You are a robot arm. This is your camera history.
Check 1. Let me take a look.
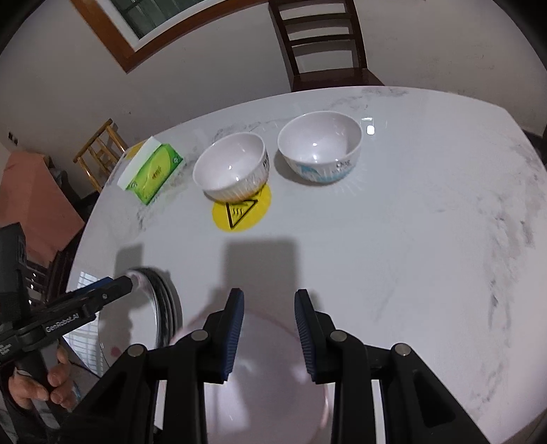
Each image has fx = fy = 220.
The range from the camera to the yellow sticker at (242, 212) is 32cm.
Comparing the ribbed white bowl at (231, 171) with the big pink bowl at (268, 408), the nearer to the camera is the big pink bowl.
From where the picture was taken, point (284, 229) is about 28cm away.
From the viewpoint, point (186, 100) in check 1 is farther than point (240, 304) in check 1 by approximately 90cm.
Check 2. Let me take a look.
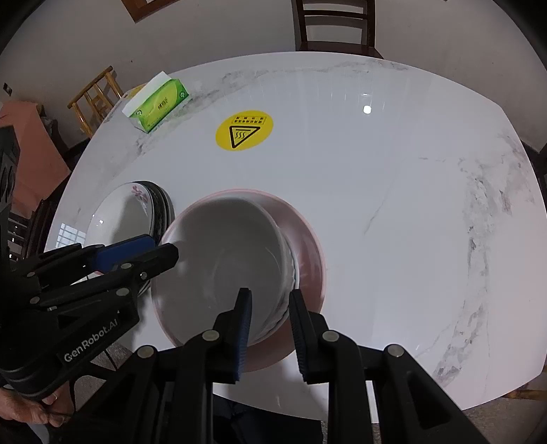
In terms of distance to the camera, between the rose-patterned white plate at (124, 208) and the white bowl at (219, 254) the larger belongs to the rose-patterned white plate.
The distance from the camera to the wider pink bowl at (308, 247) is 15cm.
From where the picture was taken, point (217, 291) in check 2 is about 16cm away.
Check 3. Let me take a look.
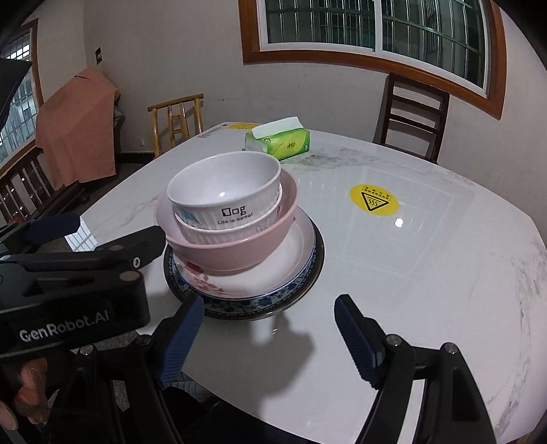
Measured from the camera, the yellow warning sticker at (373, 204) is 36cm away.
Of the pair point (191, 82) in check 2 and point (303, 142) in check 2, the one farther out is point (191, 82) in check 2.
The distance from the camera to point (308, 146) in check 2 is 30cm.
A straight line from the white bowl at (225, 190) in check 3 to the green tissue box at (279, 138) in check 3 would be 26cm long.
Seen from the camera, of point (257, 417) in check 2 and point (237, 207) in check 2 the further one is point (257, 417) in check 2.
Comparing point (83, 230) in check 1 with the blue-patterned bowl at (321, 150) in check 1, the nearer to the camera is the blue-patterned bowl at (321, 150) in check 1.
